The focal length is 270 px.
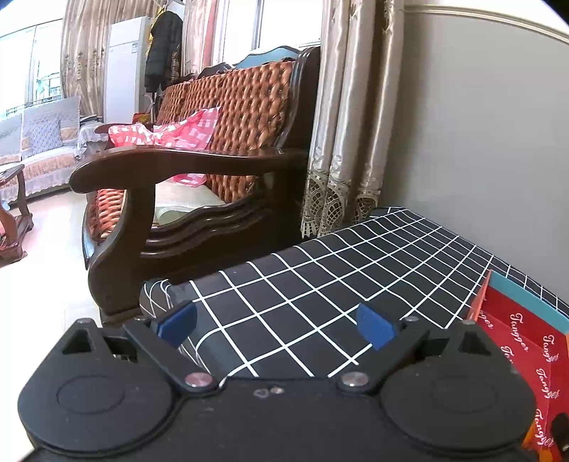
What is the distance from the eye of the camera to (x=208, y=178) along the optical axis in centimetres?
93.3

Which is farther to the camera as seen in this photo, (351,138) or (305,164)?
(305,164)

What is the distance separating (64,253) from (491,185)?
1.849 meters

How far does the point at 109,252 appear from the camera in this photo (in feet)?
1.640

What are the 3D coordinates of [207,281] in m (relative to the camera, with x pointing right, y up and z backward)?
(-0.082, -0.045, -0.292)

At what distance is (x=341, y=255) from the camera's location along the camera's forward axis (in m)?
0.368

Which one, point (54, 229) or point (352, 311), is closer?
point (352, 311)

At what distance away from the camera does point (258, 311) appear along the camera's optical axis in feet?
0.857

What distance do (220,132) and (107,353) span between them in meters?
0.943

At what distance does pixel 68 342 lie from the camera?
64 millimetres

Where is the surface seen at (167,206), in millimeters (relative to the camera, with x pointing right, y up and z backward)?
(-293, 91, -645)

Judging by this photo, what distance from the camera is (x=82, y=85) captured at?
189.7 centimetres

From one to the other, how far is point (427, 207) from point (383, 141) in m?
0.186

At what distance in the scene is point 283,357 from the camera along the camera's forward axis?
8.41 inches

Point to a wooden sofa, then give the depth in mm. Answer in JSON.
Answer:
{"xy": [199, 171], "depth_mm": 539}

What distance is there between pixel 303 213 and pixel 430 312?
449mm

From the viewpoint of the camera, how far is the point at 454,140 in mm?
462

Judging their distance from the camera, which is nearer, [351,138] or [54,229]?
[351,138]
